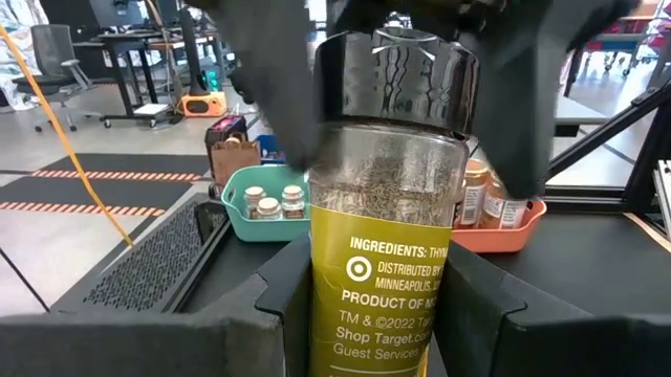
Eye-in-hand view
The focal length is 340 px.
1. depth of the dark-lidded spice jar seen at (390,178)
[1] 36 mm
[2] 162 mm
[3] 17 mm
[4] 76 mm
4
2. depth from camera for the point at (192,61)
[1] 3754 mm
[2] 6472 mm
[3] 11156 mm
1
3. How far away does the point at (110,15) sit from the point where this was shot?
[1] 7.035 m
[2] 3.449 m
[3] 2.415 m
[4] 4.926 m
2
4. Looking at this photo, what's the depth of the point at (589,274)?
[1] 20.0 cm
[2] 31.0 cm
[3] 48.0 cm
3
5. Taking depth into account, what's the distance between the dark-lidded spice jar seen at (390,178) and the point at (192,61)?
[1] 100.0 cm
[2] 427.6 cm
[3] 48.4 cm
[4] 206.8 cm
2
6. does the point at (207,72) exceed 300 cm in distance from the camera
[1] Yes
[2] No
1
